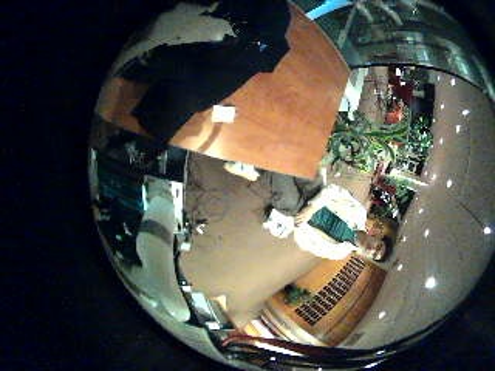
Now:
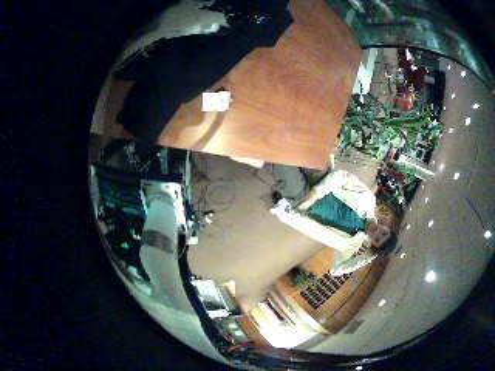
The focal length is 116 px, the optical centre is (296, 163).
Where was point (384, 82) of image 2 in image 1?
[373, 99]
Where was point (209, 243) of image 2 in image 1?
[199, 255]
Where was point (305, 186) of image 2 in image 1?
[299, 200]
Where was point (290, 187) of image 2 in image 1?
[283, 200]
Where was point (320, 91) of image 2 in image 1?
[310, 110]
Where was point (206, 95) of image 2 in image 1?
[216, 107]
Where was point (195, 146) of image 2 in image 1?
[203, 149]
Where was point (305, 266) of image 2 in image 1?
[299, 284]
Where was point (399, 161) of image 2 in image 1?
[391, 175]
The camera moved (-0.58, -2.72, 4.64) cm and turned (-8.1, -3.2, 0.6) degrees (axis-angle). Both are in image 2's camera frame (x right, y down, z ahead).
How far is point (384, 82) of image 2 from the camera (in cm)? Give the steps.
In image 1: (373, 99)
Lens distortion: too large to triangulate
Depth: about 227.2 cm
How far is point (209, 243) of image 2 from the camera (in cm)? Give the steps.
In image 1: (199, 255)
Lens distortion: too large to triangulate
Depth: about 104.2 cm
